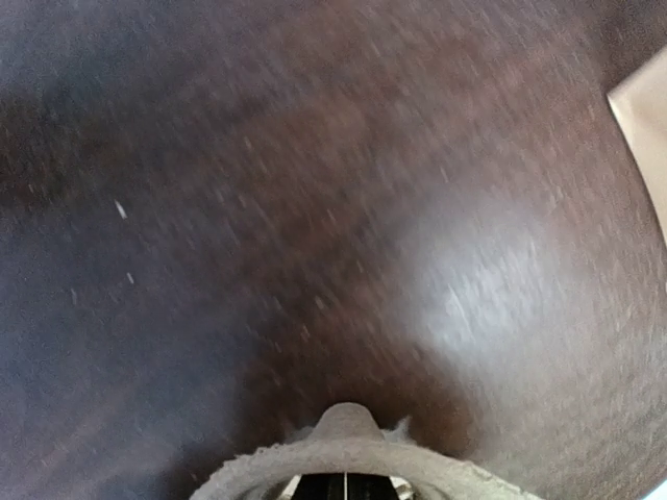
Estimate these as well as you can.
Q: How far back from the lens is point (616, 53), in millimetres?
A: 77 mm
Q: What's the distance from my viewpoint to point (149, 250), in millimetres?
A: 94 mm
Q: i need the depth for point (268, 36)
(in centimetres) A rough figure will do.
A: 8 cm
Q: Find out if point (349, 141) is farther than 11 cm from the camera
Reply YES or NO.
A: NO
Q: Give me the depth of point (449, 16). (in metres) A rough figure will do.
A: 0.08 m
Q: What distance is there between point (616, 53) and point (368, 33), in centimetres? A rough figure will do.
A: 8 cm
